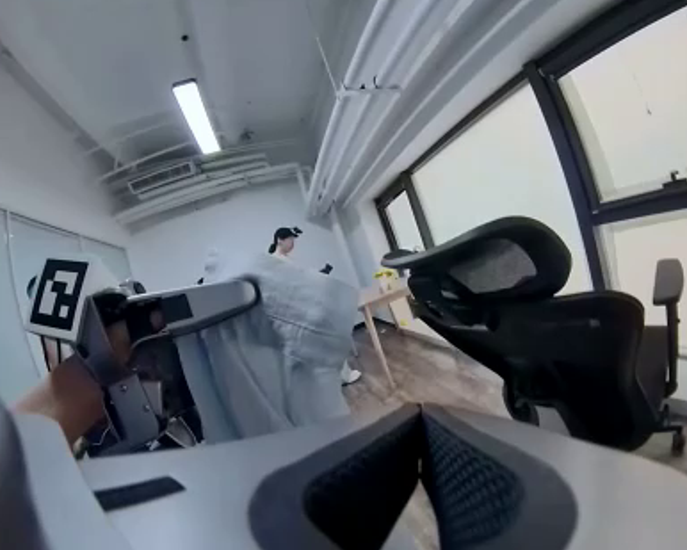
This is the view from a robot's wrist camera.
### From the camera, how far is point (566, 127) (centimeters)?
91.2 centimetres

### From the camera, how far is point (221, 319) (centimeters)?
21.5 centimetres

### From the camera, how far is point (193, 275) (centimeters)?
390.6 centimetres

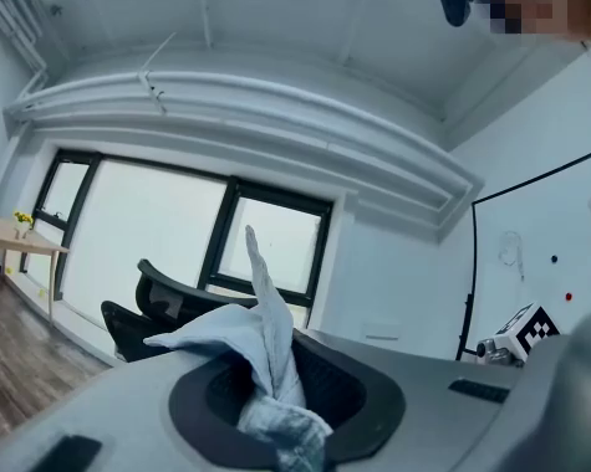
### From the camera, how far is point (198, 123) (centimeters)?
124.2 centimetres

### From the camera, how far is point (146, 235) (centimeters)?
138.4 centimetres

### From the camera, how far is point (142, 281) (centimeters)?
33.3 centimetres

